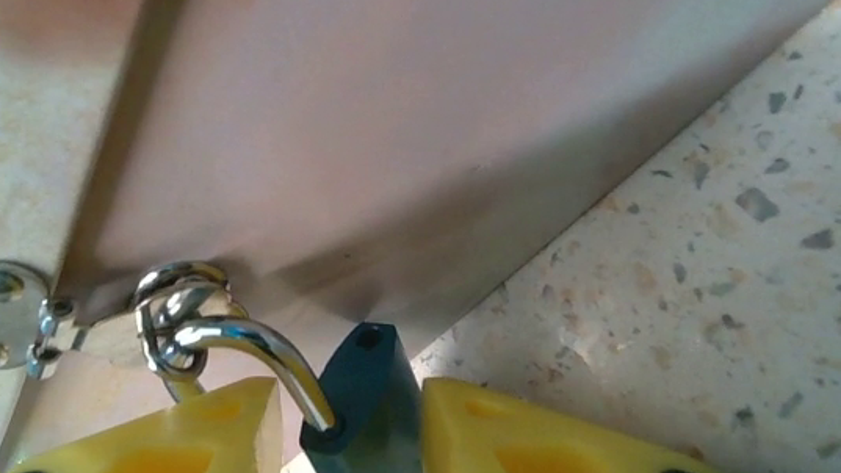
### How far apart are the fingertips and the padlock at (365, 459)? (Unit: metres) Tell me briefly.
The distance separating the padlock at (365, 459) from the fingertips is 0.008m.

